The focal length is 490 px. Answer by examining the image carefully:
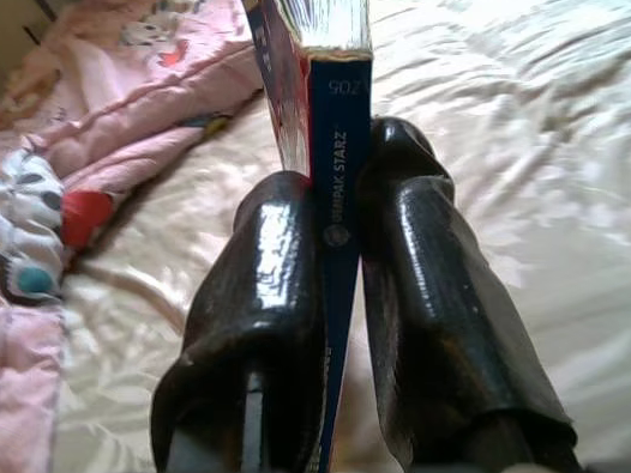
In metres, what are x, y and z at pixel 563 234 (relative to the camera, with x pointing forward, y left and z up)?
(0.308, -0.161, 0.001)

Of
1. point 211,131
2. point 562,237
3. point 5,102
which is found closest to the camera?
point 562,237

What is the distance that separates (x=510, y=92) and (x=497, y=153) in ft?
0.281

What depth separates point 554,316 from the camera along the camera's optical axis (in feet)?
0.894

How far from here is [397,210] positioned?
2.82 inches

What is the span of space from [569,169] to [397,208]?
0.325 meters

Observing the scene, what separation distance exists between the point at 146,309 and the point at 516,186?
308 mm

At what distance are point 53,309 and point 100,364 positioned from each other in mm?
91

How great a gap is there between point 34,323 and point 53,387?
67mm

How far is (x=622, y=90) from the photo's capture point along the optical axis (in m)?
0.380

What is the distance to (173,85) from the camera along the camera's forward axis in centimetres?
56.8

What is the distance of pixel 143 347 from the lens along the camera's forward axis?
0.368m

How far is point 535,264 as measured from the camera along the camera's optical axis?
0.300 meters

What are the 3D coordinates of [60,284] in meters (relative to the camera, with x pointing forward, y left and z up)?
(0.460, 0.244, -0.046)

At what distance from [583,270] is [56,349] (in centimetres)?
39.5

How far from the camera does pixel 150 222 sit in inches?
19.29

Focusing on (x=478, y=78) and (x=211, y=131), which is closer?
(x=478, y=78)

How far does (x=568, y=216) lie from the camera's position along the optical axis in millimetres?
316

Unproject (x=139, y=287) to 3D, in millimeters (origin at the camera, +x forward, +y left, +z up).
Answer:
(420, 154, -46)

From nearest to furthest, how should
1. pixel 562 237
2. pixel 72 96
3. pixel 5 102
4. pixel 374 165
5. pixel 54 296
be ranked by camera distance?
pixel 374 165 < pixel 562 237 < pixel 54 296 < pixel 72 96 < pixel 5 102

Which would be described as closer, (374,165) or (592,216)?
(374,165)

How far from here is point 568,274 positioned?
11.31 inches

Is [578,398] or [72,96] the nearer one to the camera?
[578,398]
